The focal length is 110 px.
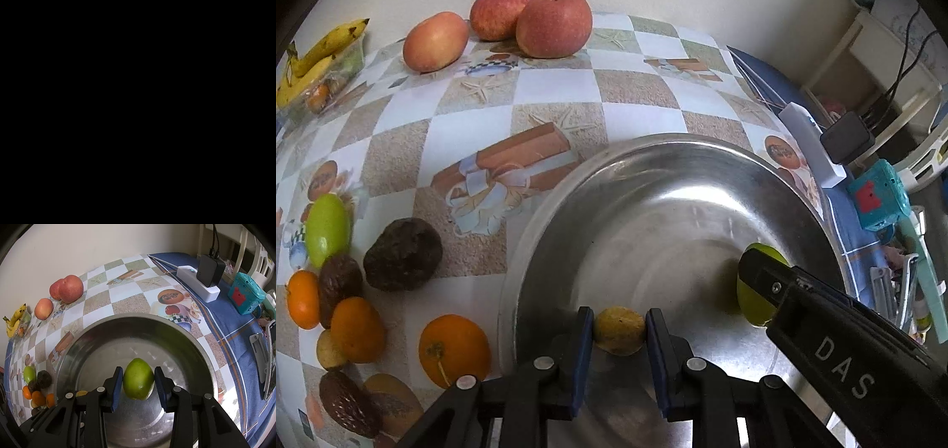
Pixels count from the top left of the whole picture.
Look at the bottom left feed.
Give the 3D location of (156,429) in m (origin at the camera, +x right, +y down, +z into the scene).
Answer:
(0.027, 0.124, 0.111)

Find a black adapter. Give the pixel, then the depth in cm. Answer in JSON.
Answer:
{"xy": [209, 270], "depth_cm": 13.0}

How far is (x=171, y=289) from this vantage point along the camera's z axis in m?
0.188

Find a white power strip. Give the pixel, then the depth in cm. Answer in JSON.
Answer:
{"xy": [198, 283], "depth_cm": 17.2}

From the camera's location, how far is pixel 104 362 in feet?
0.529

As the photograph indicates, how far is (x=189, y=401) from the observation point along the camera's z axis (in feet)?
0.198

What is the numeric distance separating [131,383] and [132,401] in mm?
49

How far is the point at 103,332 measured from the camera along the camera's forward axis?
0.161 meters

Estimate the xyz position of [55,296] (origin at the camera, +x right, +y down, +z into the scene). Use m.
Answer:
(-0.266, -0.150, 0.242)

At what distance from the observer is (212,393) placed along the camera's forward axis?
93mm

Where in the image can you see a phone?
[271, 362]

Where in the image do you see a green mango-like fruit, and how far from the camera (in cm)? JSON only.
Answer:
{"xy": [138, 379], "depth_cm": 10.7}

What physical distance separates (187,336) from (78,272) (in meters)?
0.424

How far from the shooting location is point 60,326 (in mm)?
204

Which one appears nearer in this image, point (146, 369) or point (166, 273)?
point (146, 369)

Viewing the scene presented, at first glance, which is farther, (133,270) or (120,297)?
(133,270)

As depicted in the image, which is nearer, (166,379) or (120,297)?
(166,379)

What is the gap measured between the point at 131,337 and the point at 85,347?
77mm

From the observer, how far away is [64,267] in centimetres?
24.7

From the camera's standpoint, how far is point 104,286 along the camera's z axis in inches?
9.59

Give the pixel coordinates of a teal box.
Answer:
(245, 294)

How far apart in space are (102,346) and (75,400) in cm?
11.4
